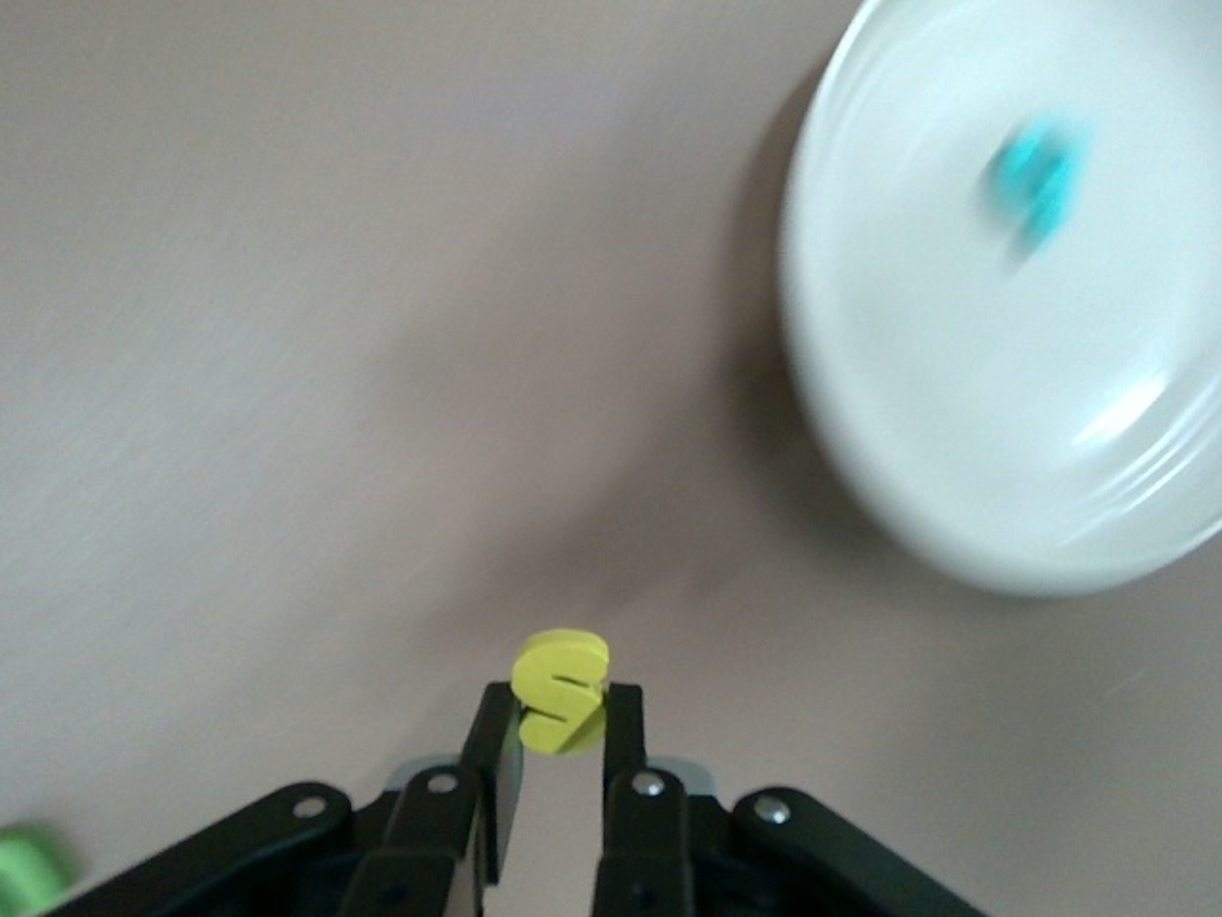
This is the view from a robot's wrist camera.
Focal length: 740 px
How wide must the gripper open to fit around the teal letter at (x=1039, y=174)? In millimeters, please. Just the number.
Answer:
36
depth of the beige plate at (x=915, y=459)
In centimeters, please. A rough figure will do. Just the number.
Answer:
23
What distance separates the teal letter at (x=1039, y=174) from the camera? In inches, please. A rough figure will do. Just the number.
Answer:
9
